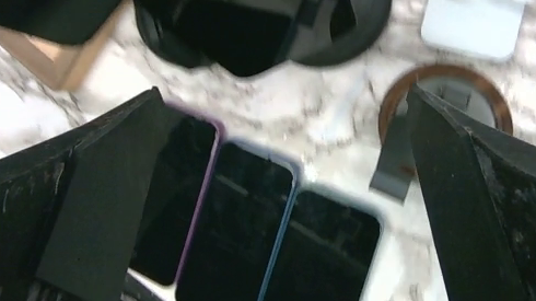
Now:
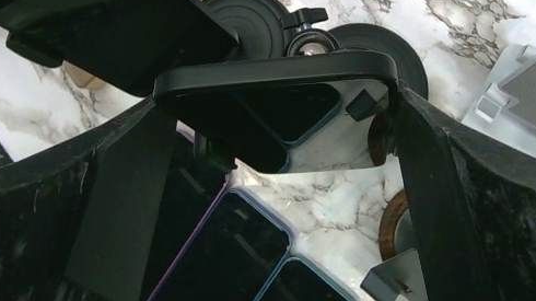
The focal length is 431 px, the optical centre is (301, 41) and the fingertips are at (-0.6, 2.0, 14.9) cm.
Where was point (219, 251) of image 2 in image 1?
[230, 203]
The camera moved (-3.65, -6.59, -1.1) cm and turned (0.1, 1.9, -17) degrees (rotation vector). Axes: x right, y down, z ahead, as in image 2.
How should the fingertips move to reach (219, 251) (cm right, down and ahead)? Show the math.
Same point in image 1: (230, 203)
Lens distortion: small
Without the rotation = (230, 203) rotated by (-0.1, -1.9, 17) degrees = (171, 175)
Shift in y = 175 − 251 = -76 px
Pixels from centre = 175 − 41 = 134 px
Depth = (focal length × move down − pixels from centre × move ahead) ÷ shift = (431 × (-6.59) − 134 × (-1.1)) ÷ (-76) = (-2840.29 − (-147.4)) ÷ (-76) = -2692.89 ÷ (-76) = 35.4 cm
Right of the camera ≈ -6.8 cm
Down from the camera ≈ 17.4 cm
From the fingertips = (right, down, depth) − fingertips = (-6.8, 17.4, 35.4) − (-0.6, 2.0, 14.9) = (-6.2, 15.4, 20.5) cm
Between the fingers? no
